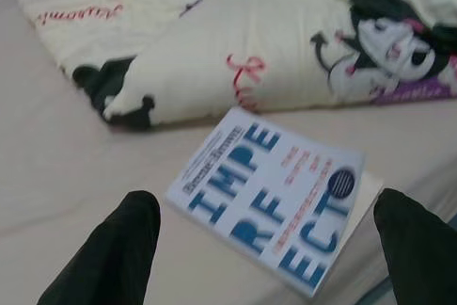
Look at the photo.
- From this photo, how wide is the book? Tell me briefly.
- 19.8 centimetres
